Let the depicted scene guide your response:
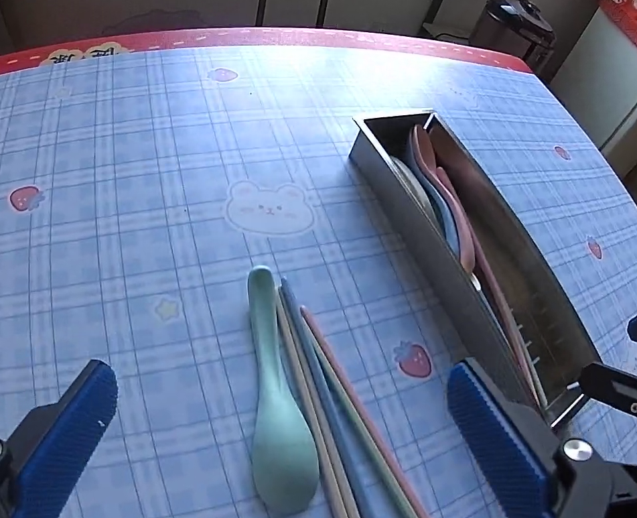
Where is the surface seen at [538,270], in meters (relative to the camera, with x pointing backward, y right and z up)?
(-0.307, 0.182, -0.010)

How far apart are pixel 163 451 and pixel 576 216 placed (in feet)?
1.576

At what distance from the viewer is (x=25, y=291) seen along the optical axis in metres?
0.220

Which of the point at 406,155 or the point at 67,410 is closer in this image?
the point at 67,410

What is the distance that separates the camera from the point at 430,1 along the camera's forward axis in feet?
4.151

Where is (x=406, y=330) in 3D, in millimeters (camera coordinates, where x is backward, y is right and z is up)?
(-285, 63, -50)

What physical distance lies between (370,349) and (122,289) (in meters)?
0.167

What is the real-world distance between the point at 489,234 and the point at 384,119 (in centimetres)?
13.7

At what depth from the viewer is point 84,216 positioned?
261mm

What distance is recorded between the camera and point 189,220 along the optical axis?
0.930 ft

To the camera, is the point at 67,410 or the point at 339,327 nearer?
the point at 67,410

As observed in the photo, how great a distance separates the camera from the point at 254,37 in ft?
1.419

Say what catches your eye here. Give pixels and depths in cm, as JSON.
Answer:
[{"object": "green spoon", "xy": [280, 415], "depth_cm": 21.8}]

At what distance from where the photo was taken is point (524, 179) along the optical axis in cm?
42.6

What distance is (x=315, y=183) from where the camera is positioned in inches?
13.12

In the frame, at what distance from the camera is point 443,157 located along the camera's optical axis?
372mm

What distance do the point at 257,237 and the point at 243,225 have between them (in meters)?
0.014
